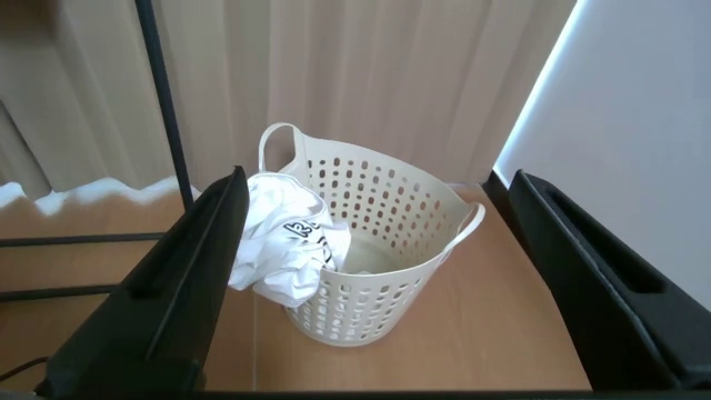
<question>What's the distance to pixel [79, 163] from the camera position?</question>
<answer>It's roughly 993 mm from the lens.</answer>
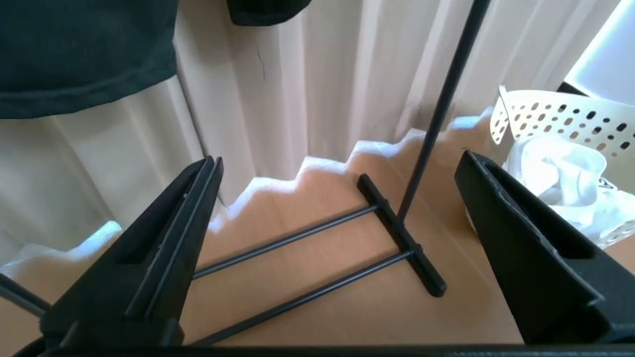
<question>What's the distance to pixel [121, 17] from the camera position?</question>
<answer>It's roughly 232 mm from the lens.</answer>
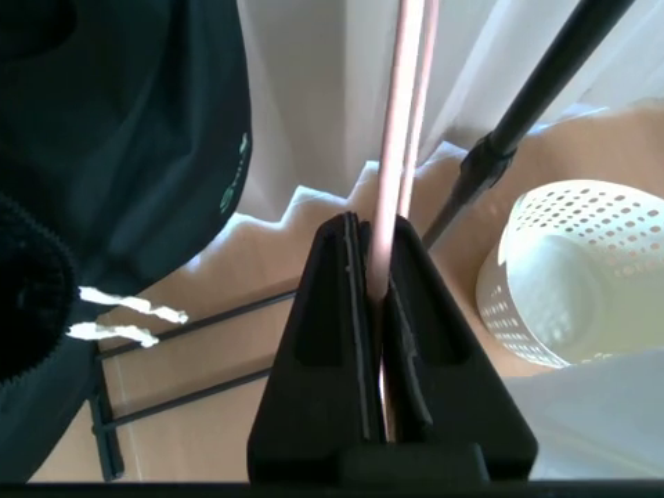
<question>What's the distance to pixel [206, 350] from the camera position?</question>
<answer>It's roughly 1126 mm from the lens.</answer>
